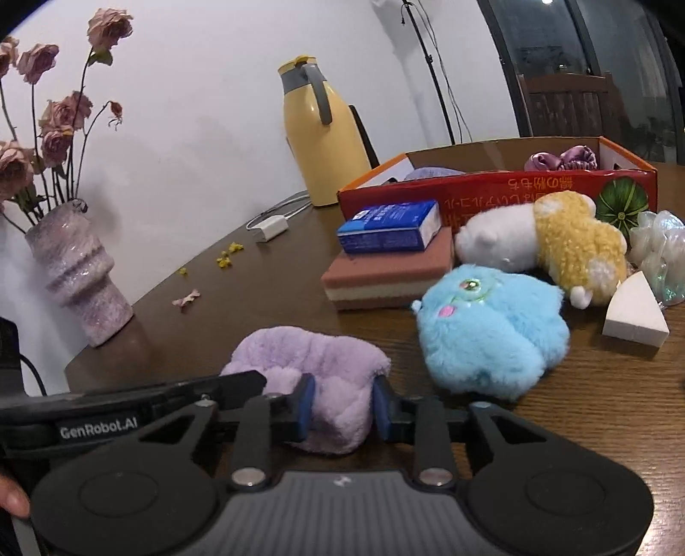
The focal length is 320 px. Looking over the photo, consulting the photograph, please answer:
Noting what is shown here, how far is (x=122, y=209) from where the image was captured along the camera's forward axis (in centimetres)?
50.4

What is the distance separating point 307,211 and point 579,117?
106.8 cm

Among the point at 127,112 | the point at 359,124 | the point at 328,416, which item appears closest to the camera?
the point at 328,416

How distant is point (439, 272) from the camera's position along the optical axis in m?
0.207

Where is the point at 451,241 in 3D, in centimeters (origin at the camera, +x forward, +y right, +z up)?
(23.2, 8.4, 5.2)

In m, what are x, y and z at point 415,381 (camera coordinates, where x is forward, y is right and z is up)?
(0.171, 0.040, -0.041)

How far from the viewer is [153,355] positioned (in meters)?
0.314

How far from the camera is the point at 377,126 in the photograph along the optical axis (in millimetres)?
1284

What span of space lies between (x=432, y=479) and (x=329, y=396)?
8.2cm

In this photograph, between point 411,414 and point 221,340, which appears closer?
point 411,414

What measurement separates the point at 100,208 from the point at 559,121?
55.54 inches

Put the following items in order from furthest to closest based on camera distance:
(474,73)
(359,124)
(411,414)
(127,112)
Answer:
(474,73), (359,124), (127,112), (411,414)

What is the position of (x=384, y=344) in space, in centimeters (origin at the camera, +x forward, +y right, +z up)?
(20.7, 2.7, -2.3)

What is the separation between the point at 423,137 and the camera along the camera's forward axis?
171.1 centimetres

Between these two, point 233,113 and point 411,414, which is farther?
point 233,113

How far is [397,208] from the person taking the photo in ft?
0.800

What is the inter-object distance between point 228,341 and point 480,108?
1.868 m

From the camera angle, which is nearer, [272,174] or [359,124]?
[272,174]

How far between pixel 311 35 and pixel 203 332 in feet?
3.972

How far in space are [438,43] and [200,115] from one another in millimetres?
1507

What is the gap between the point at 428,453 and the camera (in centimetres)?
6.4

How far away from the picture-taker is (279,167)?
2.783 feet

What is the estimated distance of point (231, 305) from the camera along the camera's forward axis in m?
0.348
